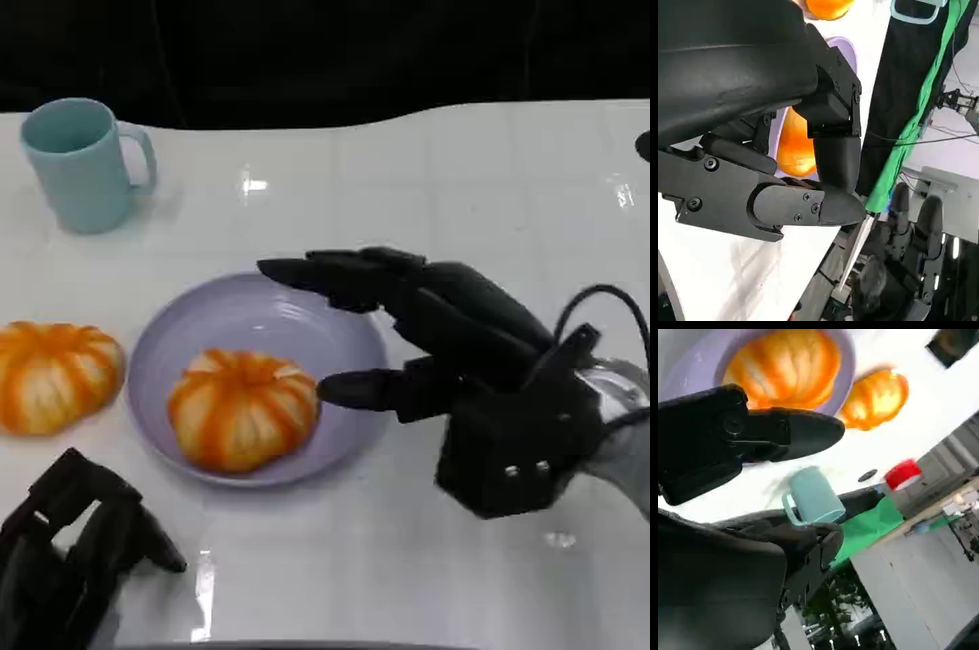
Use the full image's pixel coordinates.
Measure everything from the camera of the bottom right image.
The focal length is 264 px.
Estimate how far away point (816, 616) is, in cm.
372.6
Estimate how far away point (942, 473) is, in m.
1.551
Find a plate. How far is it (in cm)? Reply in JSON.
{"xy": [691, 369], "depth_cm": 19.9}
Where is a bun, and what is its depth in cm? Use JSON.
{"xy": [785, 362], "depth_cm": 20.2}
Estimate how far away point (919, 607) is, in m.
2.113
